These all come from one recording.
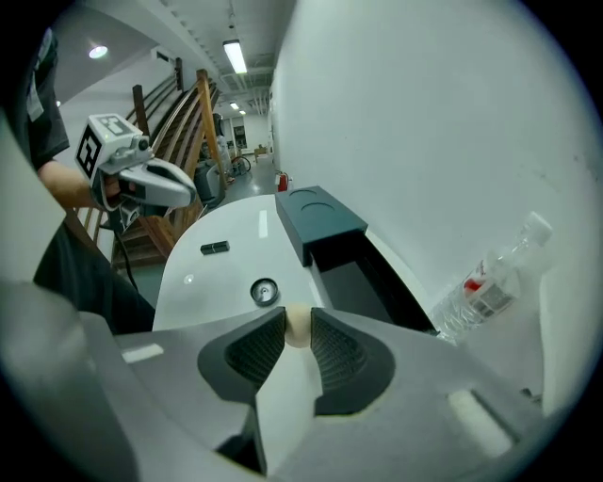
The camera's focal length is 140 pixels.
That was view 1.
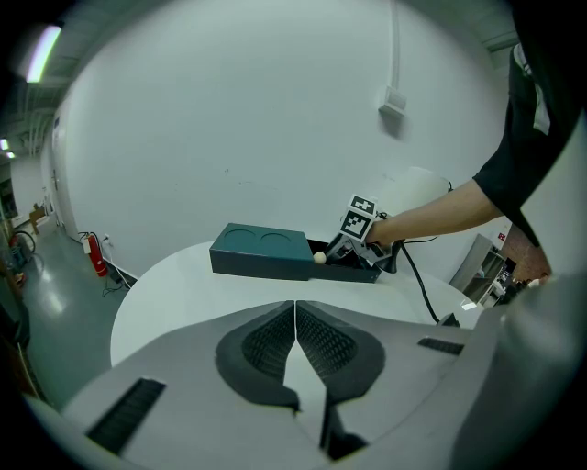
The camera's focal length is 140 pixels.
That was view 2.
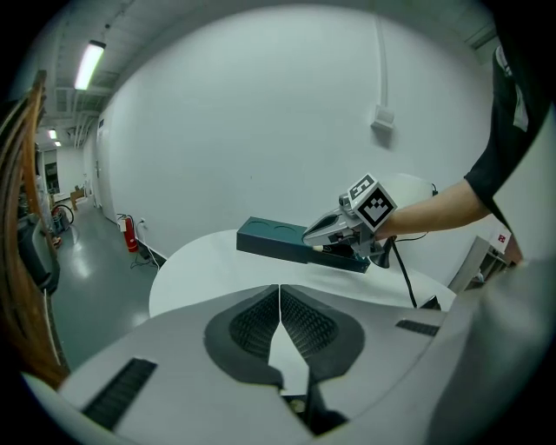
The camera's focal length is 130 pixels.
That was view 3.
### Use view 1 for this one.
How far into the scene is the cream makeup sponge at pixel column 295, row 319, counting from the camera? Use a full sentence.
Measured from the camera, the cream makeup sponge at pixel column 295, row 319 is 114 millimetres away.

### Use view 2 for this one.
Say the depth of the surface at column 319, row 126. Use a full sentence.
The surface at column 319, row 126 sits 381 millimetres from the camera.

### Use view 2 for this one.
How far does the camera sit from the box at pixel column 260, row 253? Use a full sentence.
The box at pixel column 260, row 253 has a depth from the camera of 304 millimetres.

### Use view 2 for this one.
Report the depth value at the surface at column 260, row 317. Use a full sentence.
Measured from the camera, the surface at column 260, row 317 is 79 millimetres away.

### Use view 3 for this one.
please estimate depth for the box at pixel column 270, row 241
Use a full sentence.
The box at pixel column 270, row 241 sits 401 millimetres from the camera.

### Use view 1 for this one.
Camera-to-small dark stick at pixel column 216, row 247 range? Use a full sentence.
The small dark stick at pixel column 216, row 247 is at a depth of 327 millimetres.

